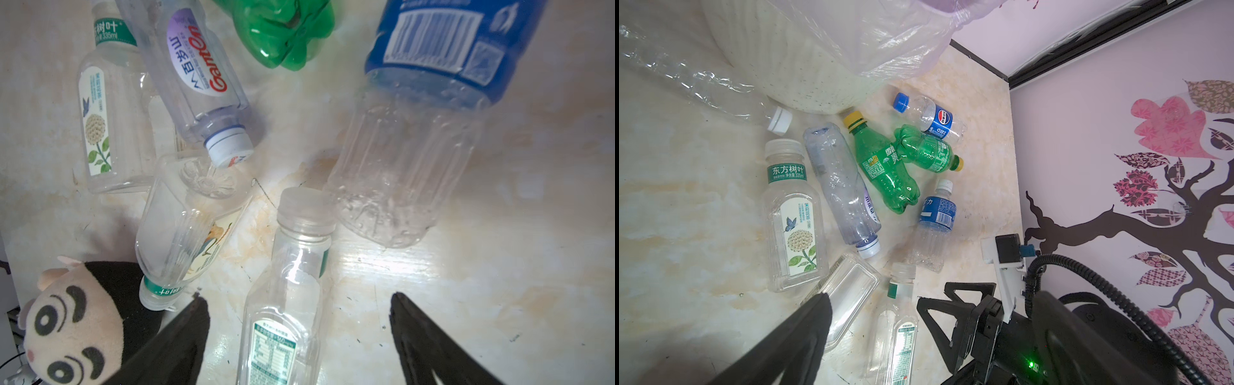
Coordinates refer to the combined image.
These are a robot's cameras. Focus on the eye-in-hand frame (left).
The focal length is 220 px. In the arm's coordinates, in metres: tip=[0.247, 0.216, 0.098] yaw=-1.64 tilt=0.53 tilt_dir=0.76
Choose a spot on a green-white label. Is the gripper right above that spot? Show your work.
Green-white label: pixel (273, 353)
Where the gripper would land: (326, 257)
Gap right in the image ≈ -0.028 m
Gap up in the image ≈ -0.058 m
Image right, in the arm's axes = (cos(yaw), sin(yaw)) = (cos(-1.64), sin(-1.64)) = (-0.069, -0.998)
Image up, in the arm's axes = (-sin(yaw), cos(yaw)) = (0.998, -0.069)
Move = gap right × image right + gap up × image up = -0.028 × (-0.069, -0.998) + (-0.058) × (0.998, -0.069) = (-0.056, 0.032) m
Goal = tip + move = (0.247, 0.216) + (-0.056, 0.032) = (0.191, 0.248) m
Length of the move = √((-0.056)² + 0.032²) = 0.064 m
Lined up (within 0.02 m)? 0.064 ≥ 0.02, so no
